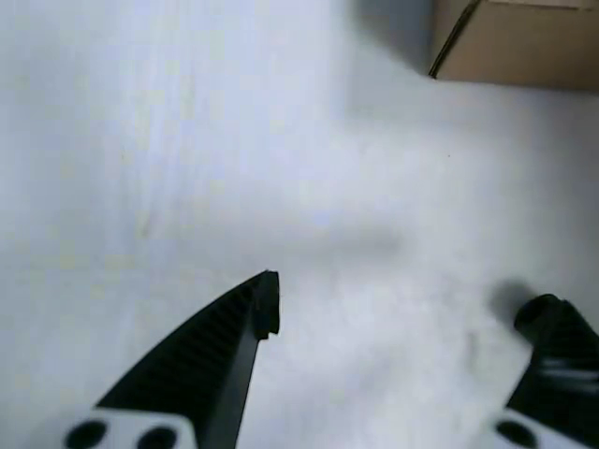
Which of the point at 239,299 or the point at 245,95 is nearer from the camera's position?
the point at 239,299

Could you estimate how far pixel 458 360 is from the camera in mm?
156

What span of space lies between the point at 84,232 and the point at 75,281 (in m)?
0.019

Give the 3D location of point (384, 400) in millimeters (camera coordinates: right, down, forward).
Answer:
(31, 65, 155)

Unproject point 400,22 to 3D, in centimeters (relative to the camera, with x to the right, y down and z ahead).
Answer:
(4.1, -8.2, 17.2)

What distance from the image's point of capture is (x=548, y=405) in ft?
0.263

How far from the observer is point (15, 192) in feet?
0.561

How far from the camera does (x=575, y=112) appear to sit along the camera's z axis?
0.165 meters

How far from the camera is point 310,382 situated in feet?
0.516

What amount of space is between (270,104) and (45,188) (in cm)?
9.7

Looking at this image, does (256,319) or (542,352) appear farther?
(256,319)

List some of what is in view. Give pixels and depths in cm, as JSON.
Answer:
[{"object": "table", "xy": [186, 140], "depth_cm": 17.0}]

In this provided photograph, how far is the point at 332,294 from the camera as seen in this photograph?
161 millimetres

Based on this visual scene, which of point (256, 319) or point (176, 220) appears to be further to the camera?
point (176, 220)

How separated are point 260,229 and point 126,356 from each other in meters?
0.070

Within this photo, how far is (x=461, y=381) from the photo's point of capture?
15.5 centimetres

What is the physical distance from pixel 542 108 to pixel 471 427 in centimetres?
12.3

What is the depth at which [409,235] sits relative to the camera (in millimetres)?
162
